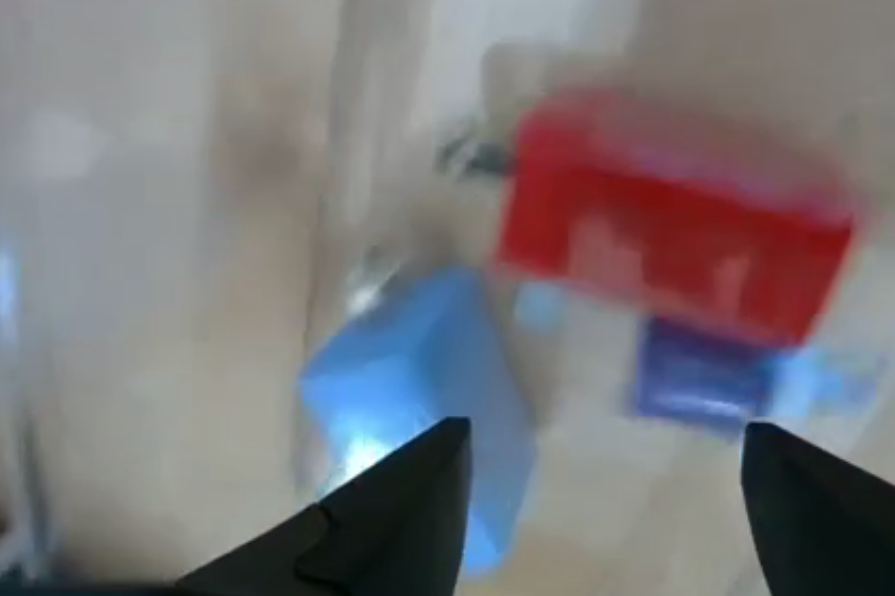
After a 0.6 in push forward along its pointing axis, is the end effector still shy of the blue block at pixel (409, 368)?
Yes.

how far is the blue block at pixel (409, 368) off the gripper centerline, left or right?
0.035 m left.

